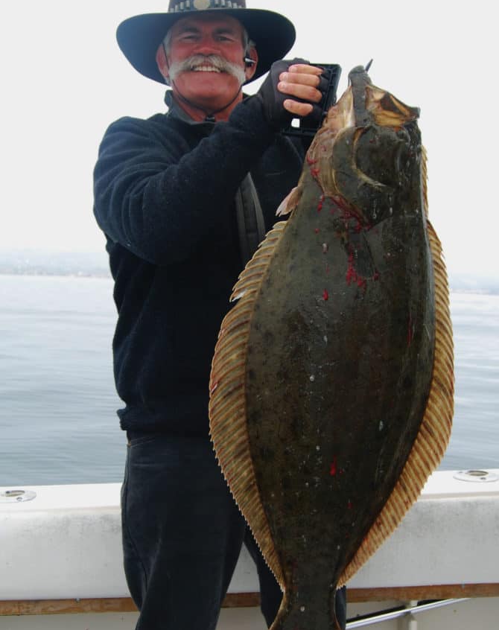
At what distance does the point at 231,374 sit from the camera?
171 centimetres

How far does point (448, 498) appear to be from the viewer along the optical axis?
2.95 m

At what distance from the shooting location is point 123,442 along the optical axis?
27.4 ft

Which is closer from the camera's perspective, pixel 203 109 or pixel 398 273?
pixel 398 273

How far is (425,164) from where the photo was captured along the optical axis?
5.63 ft

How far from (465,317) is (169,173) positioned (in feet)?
88.7

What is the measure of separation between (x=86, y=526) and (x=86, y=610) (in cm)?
35

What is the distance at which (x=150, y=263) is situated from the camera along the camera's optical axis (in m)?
2.21

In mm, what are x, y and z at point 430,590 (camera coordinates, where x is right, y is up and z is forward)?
(775, -1179, 2891)

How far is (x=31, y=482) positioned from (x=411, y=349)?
6184 mm

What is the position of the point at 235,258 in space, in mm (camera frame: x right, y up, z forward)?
(-44, 184, 2231)

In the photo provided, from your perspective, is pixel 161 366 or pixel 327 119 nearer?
pixel 327 119

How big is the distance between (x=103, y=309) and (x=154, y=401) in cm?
2361

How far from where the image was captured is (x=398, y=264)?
5.34 feet

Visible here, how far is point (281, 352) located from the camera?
164 centimetres

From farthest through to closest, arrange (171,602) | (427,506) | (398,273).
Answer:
(427,506) > (171,602) > (398,273)

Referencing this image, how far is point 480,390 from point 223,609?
965cm

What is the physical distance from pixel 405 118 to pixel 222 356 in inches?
28.4

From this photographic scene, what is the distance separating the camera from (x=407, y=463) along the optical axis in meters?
1.81

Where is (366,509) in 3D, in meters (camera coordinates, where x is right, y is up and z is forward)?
(0.30, -0.50, 1.75)

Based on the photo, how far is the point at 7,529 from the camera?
2.84m

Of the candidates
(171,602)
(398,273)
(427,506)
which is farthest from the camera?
(427,506)

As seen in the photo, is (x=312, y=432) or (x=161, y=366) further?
(x=161, y=366)
